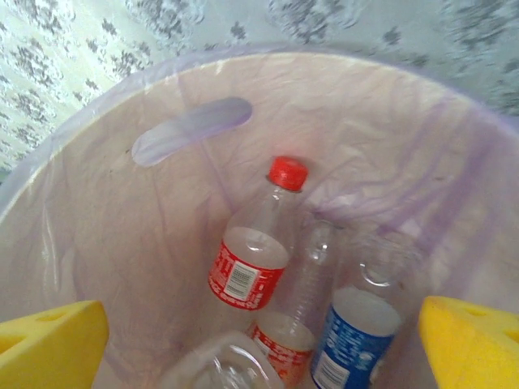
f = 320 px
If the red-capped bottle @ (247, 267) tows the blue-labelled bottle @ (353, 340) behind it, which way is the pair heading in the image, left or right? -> left
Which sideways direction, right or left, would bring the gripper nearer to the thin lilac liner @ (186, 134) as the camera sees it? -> left
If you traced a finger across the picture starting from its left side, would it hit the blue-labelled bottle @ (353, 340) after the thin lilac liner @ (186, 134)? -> yes
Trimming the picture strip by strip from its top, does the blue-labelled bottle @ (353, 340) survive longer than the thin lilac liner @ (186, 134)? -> yes
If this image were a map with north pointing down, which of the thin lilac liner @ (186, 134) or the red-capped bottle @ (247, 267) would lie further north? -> the red-capped bottle
